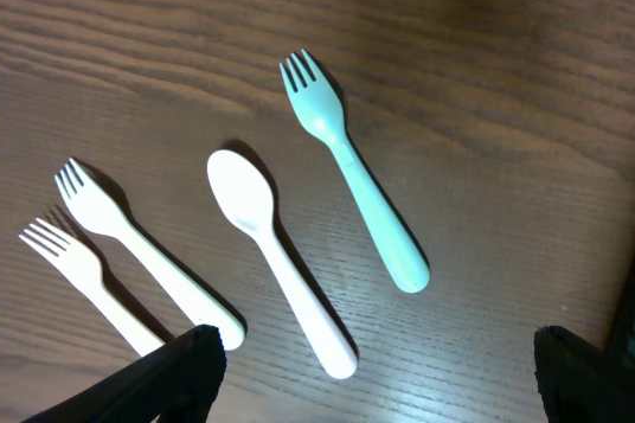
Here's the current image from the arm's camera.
1. If you widened the canvas to add room next to the pale plastic fork @ (313, 96) on the side away from the smaller white fork @ (63, 250), which edge would you extend, right or left?
Right.
2. When the smaller white fork @ (63, 250) is pulled away from the pale plastic fork @ (313, 96), which side of the smaller white fork @ (63, 250) goes first, left or right?
Left.
3. Counting pixel rows from the top of the image, which of the smaller white fork @ (63, 250) or the pale plastic fork @ (313, 96) has the higher row index?
The smaller white fork.
